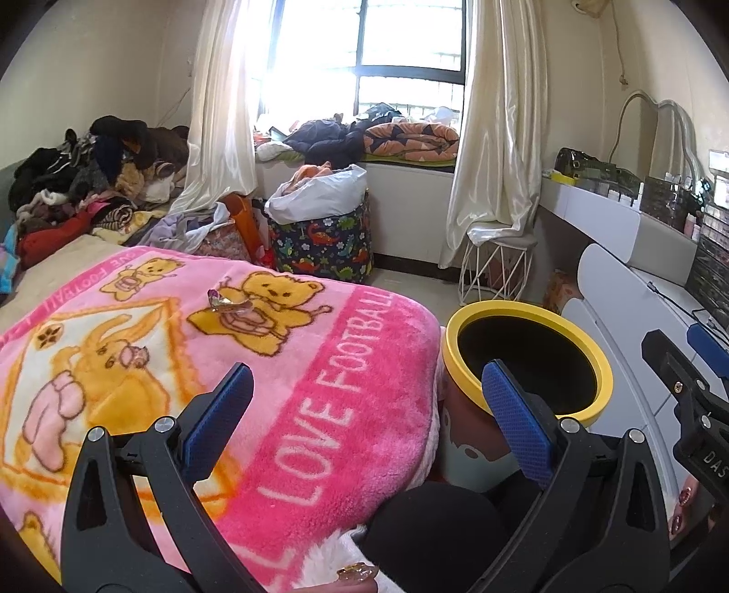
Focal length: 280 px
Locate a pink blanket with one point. (346, 373)
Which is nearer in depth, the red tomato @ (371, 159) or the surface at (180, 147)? not in frame
